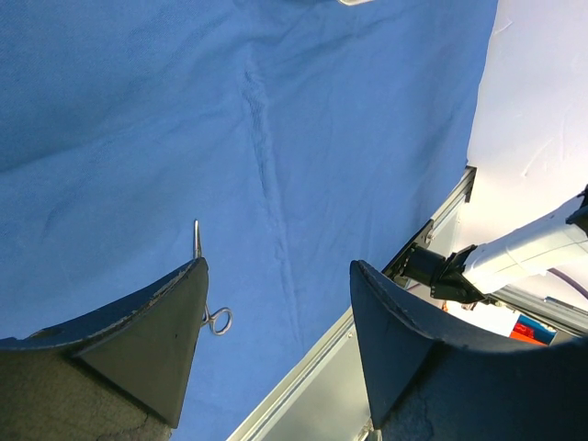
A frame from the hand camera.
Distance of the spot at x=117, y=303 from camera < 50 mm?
no
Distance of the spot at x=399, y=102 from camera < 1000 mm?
yes
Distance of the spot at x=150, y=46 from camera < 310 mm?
yes
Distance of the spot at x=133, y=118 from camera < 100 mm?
no
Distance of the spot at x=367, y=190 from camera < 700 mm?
yes
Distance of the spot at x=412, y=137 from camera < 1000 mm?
yes
